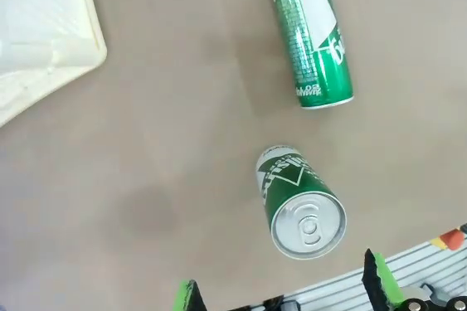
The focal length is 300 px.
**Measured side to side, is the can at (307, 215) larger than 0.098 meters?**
No.

